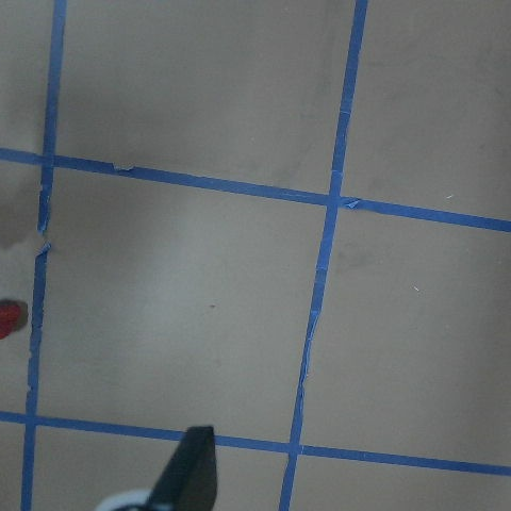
Operator: In 3D, how far are the fingertips from the red strawberry?
A: 20.4 centimetres
B: 38.4 centimetres
Robot: B
